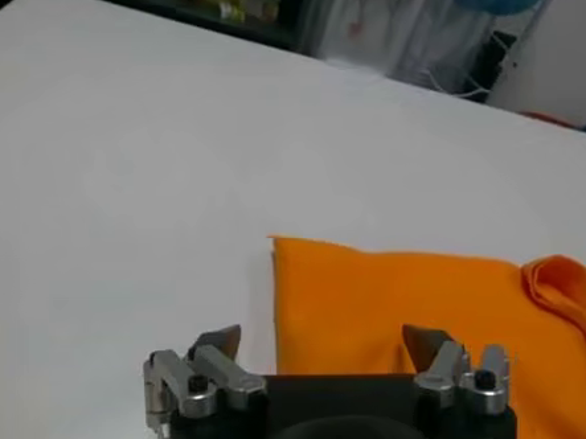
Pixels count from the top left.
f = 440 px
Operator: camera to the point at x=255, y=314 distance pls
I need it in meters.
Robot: ~0.260 m
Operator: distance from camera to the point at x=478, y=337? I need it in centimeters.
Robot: ~27.6 cm
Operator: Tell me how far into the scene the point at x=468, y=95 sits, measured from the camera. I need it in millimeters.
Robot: ~1849 mm
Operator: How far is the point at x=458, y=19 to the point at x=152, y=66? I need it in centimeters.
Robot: ~177.3 cm
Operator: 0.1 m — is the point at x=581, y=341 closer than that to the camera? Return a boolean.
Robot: false
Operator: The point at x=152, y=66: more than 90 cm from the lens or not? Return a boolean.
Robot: false
